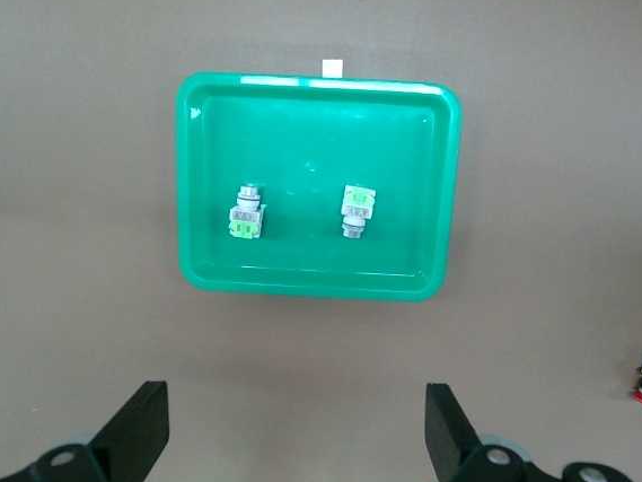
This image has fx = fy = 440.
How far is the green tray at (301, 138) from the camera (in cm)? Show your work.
True size ≈ 32.8 cm
Edge pixels: (179, 180), (452, 193)
Size in the image = sqrt((452 - 179)^2 + (193 - 180)^2) = 273 px
Distance = focal length * true size / size in the image = 440 * 32.8 / 273 = 52.9 cm
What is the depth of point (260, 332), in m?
0.600
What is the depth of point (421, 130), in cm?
53.6
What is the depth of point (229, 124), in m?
0.540
